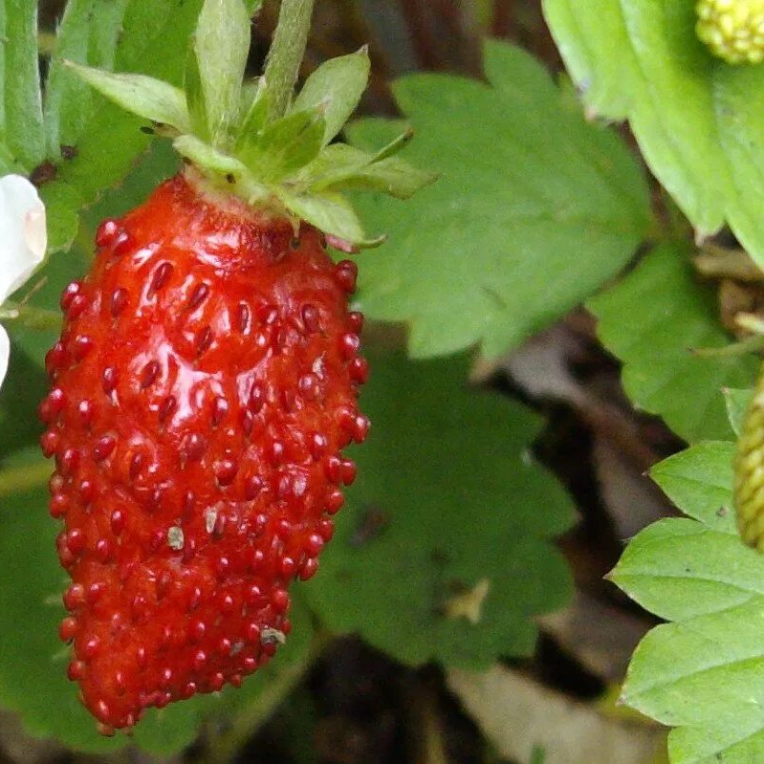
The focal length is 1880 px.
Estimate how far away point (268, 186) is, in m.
0.081
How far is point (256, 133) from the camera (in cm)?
8.1
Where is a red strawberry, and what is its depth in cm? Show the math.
Pixel: (195, 445)
Opposite edges: (134, 722), (230, 197)
Size in the image = √((230 − 134)² + (722 − 197)²) = 534 px
Real size ≈ 2.3 cm
Distance = focal length × real size / size in the image = 1880 × 2.3 / 534 = 8.1 cm
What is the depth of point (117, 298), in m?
0.082
